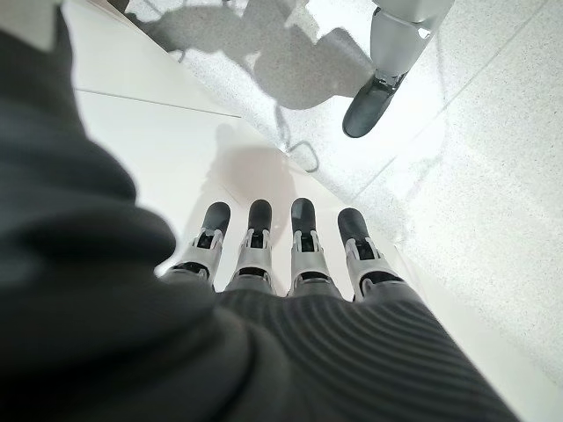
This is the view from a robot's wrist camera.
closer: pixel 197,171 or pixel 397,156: pixel 197,171
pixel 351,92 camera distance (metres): 0.525
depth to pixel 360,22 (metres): 0.489
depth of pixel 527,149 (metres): 0.483
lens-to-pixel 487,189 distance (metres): 0.518
